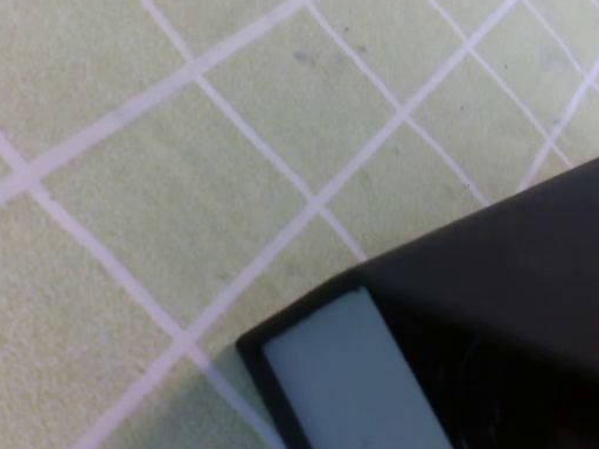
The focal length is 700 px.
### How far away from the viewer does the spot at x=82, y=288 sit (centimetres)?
11.7 centimeters

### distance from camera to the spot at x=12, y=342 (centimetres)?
10.8 centimeters

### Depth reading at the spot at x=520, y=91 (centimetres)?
22.4 centimeters

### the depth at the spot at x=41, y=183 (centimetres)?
12.1 centimeters

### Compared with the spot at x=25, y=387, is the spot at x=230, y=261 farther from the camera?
yep

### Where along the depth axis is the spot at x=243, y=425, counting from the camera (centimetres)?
12.3 centimeters

